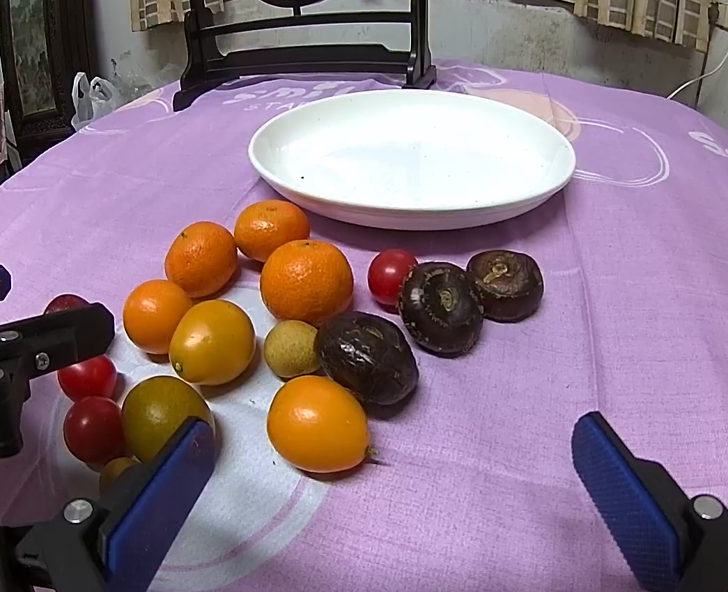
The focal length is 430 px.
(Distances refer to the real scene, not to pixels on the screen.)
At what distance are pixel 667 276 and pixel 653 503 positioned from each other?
21.0cm

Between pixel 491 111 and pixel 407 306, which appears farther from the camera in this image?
pixel 491 111

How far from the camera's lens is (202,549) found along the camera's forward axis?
13.0cm

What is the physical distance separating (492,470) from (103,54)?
188.3cm

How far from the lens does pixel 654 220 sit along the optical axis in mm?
260

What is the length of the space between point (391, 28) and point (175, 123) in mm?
802

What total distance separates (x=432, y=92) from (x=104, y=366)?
385mm

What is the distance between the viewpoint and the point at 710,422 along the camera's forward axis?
14.2cm

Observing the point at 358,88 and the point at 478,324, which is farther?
the point at 358,88

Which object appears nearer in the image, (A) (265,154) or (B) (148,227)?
(B) (148,227)

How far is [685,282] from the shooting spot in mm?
211

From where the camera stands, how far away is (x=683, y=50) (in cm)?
73.5

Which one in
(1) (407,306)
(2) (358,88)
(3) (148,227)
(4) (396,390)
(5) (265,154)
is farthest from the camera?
(2) (358,88)

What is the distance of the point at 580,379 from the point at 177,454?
0.545 feet

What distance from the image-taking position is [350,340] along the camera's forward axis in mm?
165

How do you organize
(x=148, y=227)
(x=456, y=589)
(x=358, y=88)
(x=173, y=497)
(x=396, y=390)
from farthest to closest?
(x=358, y=88) → (x=148, y=227) → (x=396, y=390) → (x=456, y=589) → (x=173, y=497)

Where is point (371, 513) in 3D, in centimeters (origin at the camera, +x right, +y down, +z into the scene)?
(0.2, 7.8, 14.0)

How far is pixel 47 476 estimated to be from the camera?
146 millimetres

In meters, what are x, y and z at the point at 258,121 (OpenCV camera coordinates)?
(-0.119, -0.191, 0.435)

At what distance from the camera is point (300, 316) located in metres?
0.19

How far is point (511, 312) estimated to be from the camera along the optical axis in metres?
0.20

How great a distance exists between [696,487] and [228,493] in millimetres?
190

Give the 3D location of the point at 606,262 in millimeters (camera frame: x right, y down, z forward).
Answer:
(149, -21, 234)
